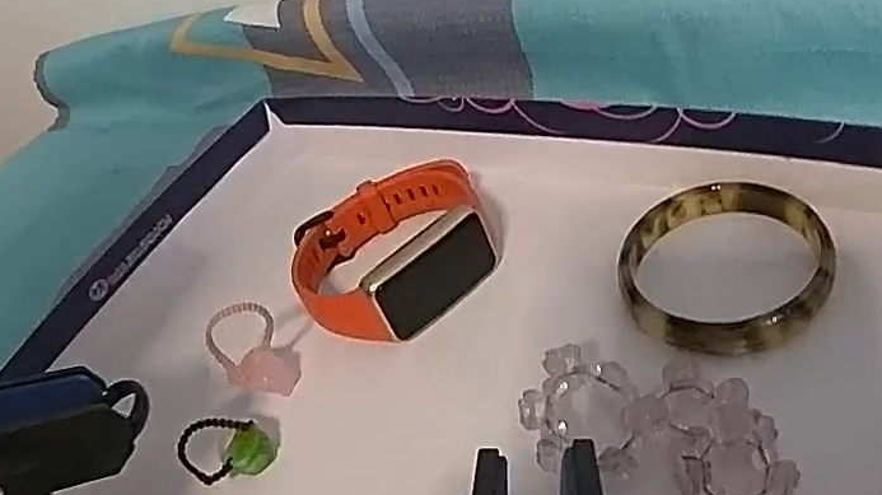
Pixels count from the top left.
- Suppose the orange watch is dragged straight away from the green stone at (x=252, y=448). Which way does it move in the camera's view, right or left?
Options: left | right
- right
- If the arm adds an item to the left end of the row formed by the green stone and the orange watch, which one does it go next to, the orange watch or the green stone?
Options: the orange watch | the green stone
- the green stone
